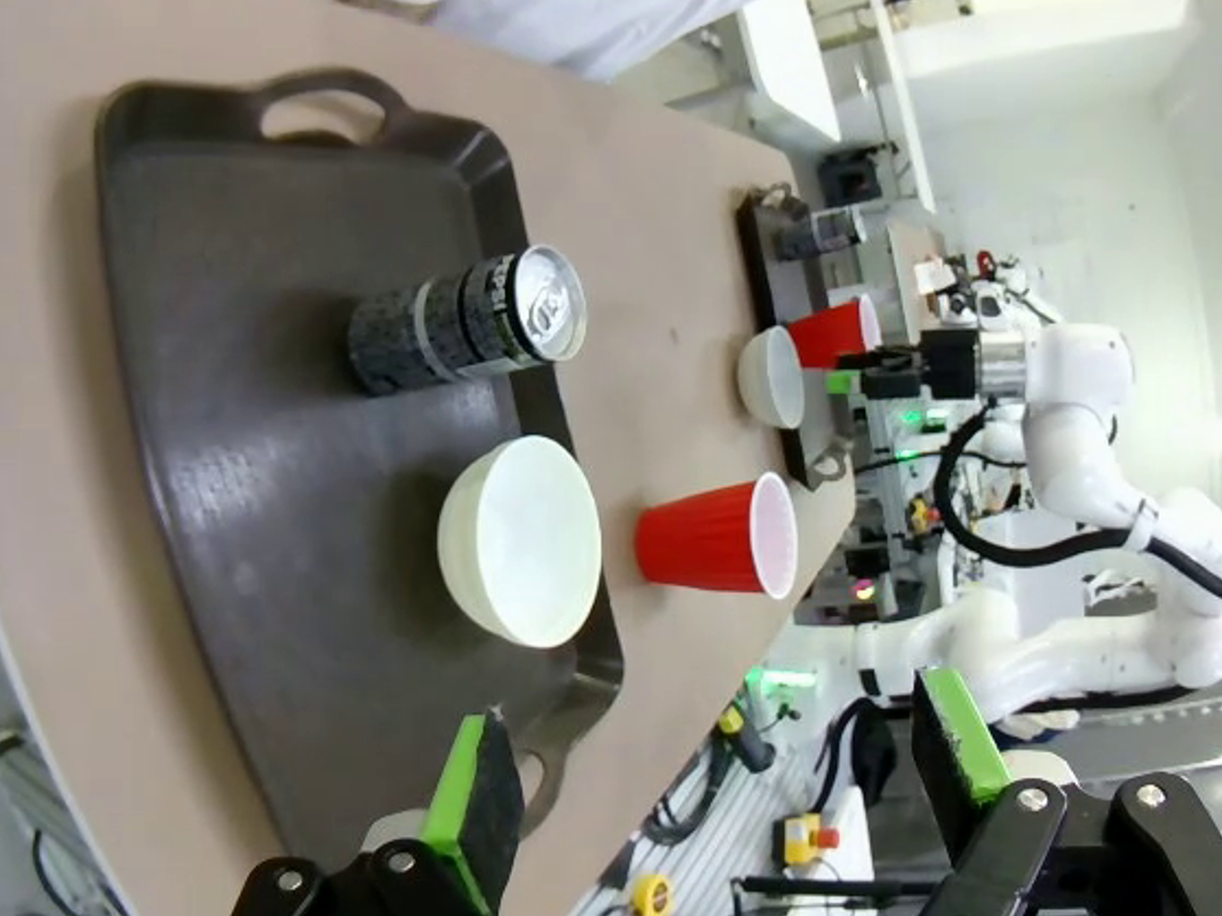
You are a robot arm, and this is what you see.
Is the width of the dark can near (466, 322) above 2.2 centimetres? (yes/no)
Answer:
yes
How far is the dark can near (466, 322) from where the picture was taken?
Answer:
Close to 33.2 centimetres.
